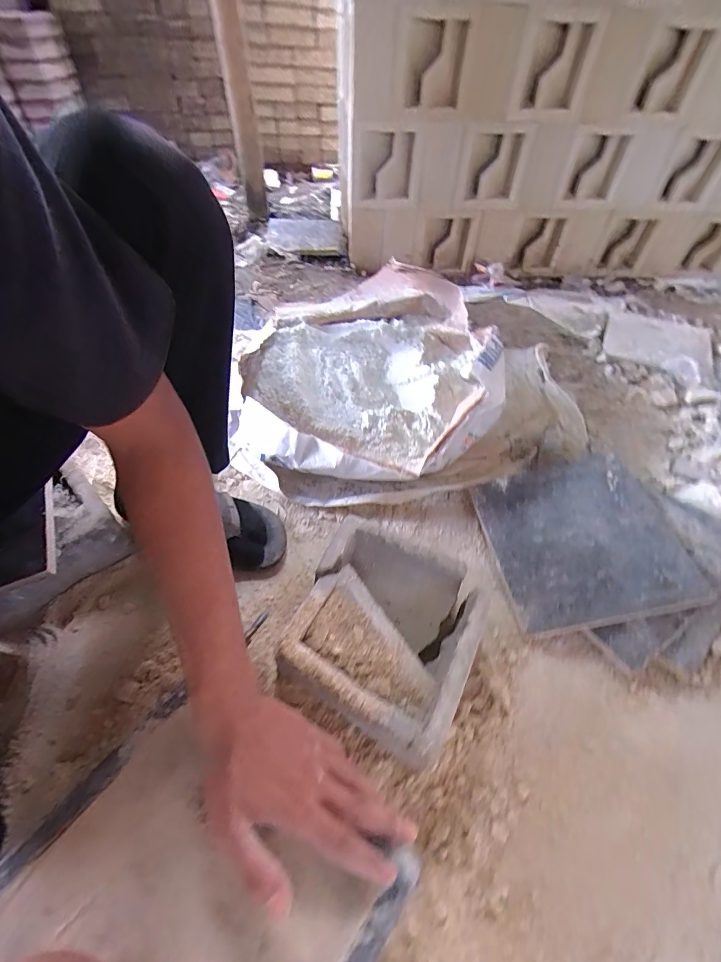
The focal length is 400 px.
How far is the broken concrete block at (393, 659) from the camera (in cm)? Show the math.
Endpoints: (455, 561), (367, 737)
Actual size: about 23.8 cm
Size in pixels = sqrt((455 - 367)^2 + (737 - 561)^2) = 197 px
Depth = focal length * actual size / size in pixels = 400 * 23.8 / 197 = 48.3 cm
